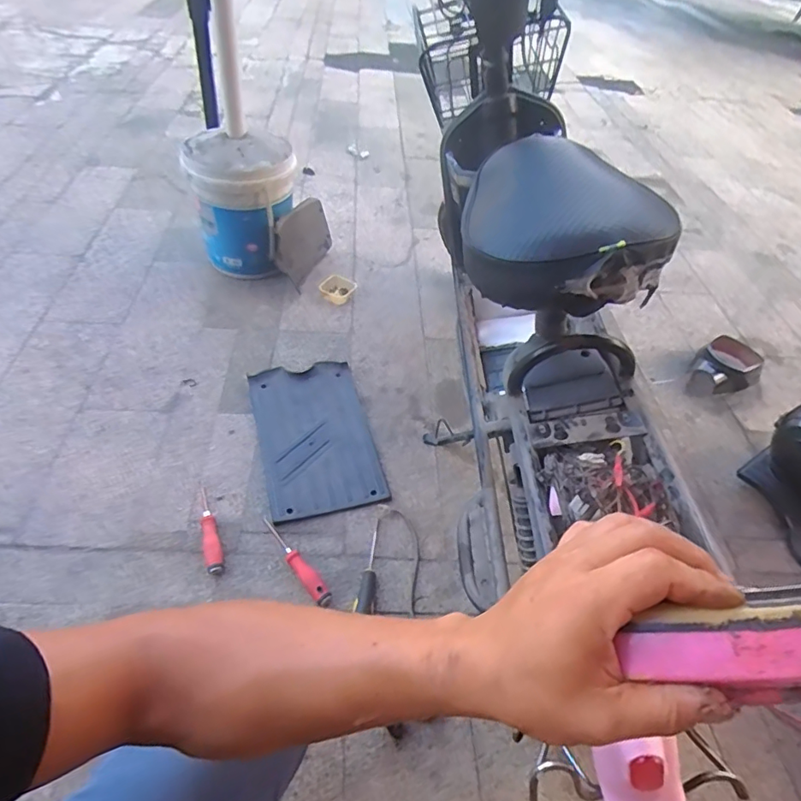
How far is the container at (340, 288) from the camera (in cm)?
151.3
